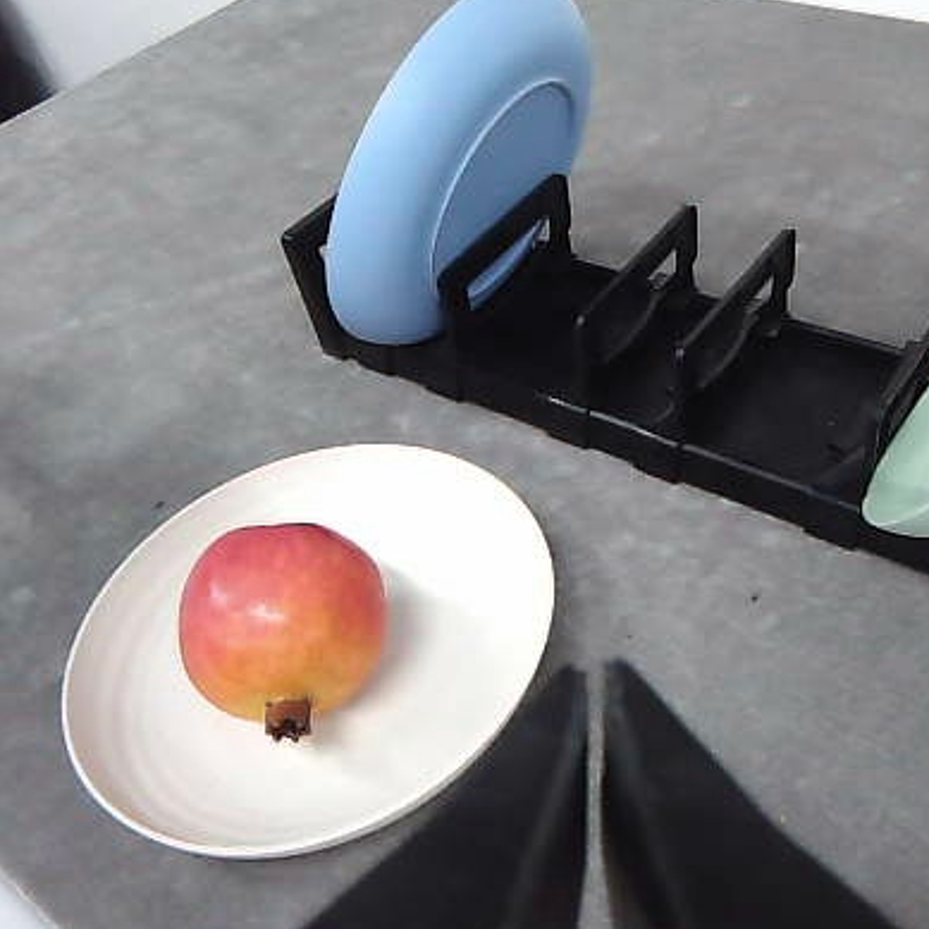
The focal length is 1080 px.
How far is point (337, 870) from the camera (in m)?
0.392
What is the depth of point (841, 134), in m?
0.712
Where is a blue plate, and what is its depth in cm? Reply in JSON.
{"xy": [478, 115], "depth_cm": 47.2}
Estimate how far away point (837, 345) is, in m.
0.546
